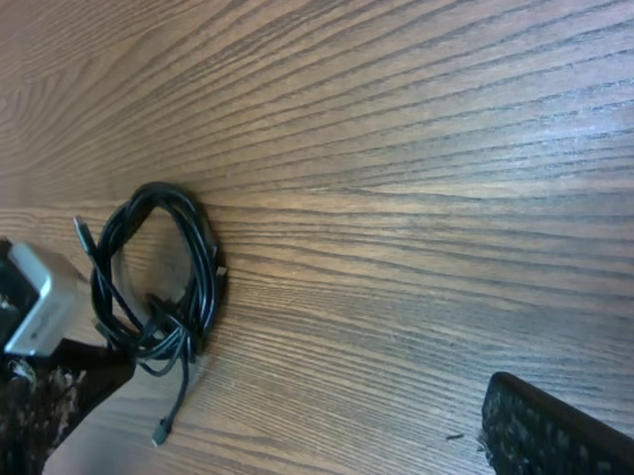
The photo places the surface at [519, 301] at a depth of 189 millimetres.
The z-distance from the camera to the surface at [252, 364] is 284 millimetres.
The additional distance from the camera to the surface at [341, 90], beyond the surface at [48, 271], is 32 millimetres.
